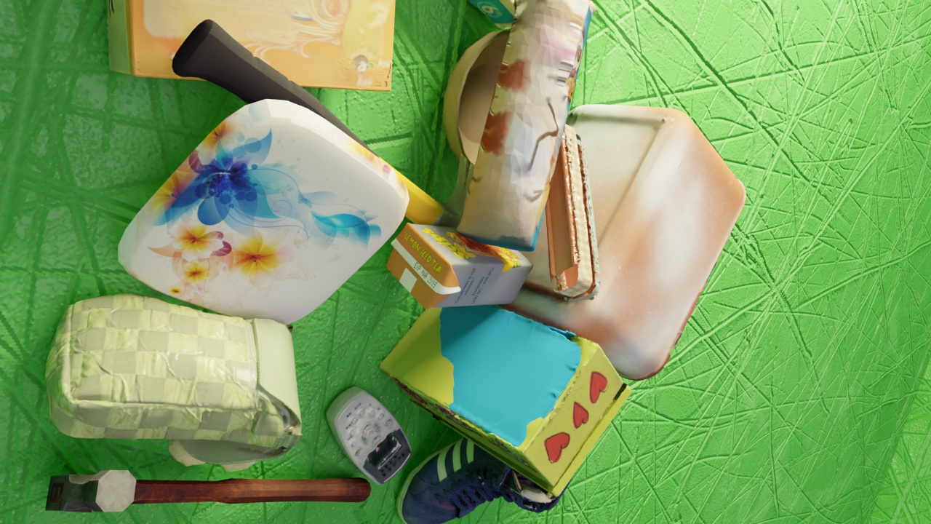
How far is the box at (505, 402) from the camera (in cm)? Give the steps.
Opposite edges: (419, 315), (600, 437)
Real span ≈ 20.9 cm
Apparent span = sqrt((600 - 419)^2 + (437 - 315)^2) = 218 px
Focal length ≈ 670 px
Depth = focal length * real span / apparent span = 670 * 20.9 / 218 = 64.2 cm
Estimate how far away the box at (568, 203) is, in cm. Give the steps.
Opposite edges: (566, 125), (579, 299)
Real span ≈ 16.6 cm
Apparent span = sqrt((579 - 566)^2 + (299 - 125)^2) = 174 px
Depth = focal length * real span / apparent span = 670 * 16.6 / 174 = 63.9 cm
